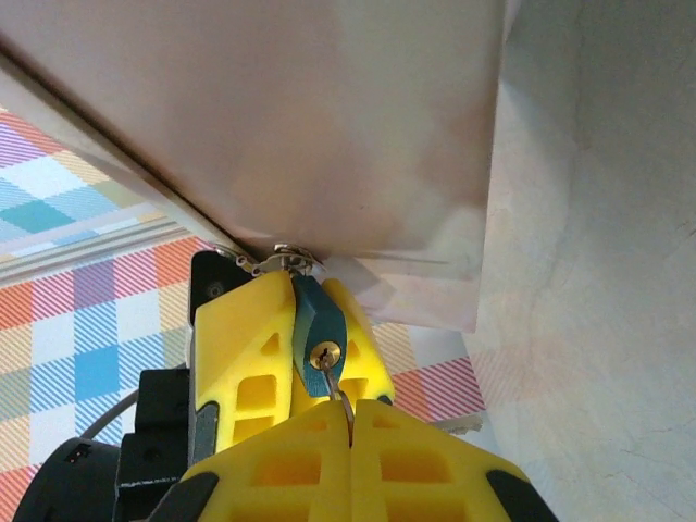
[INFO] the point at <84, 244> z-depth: 84.1 centimeters.
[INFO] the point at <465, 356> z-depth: 70.5 centimeters.
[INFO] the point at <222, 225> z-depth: 12.2 centimeters.
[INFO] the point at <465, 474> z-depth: 6.2 centimeters.
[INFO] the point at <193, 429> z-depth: 11.4 centimeters.
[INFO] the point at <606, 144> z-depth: 18.7 centimeters.
